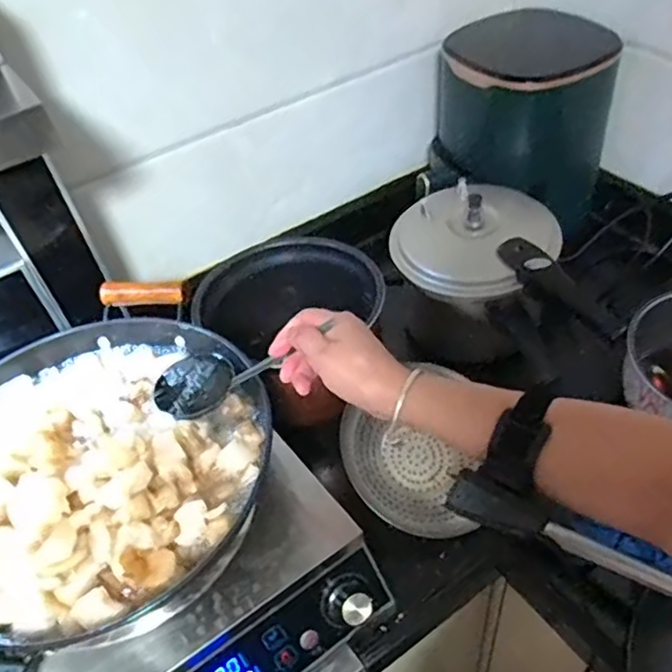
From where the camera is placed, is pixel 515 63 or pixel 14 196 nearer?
pixel 14 196

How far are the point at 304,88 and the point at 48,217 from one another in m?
0.385

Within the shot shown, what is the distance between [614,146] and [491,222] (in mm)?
339

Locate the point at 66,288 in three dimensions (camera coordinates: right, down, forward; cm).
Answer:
(-34.8, -5.9, 84.0)

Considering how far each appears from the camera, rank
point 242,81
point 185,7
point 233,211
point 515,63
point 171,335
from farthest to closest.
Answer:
point 515,63, point 233,211, point 242,81, point 185,7, point 171,335

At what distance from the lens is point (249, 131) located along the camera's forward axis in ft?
2.948

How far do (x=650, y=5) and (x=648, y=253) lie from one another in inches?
14.34

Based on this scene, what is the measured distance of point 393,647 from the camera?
634mm

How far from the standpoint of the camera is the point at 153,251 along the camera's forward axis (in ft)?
2.941

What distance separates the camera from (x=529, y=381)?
75.5cm

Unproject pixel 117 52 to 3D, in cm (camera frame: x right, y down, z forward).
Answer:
(-24.7, -31.9, 75.8)

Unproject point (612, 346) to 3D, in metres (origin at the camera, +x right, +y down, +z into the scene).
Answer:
(0.323, 0.013, 0.709)

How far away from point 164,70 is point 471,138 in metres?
0.436

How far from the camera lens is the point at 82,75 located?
74.9 centimetres

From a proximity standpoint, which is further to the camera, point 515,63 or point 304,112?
point 515,63

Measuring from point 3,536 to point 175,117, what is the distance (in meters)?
0.545

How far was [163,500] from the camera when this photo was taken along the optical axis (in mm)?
544

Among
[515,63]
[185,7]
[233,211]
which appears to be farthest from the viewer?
[515,63]

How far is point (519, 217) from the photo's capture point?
828 millimetres

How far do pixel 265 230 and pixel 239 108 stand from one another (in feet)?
0.632

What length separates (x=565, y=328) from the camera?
2.410 ft

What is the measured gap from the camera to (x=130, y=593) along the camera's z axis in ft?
1.627

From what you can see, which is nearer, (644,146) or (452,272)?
(452,272)
